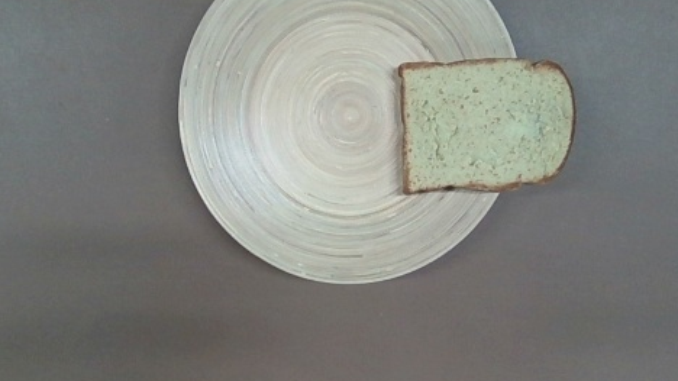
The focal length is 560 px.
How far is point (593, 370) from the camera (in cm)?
57.3
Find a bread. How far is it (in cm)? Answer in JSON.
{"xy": [488, 123], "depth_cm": 47.7}
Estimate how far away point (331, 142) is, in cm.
52.6
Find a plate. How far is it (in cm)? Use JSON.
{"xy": [289, 105], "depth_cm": 51.9}
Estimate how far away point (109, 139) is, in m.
0.541
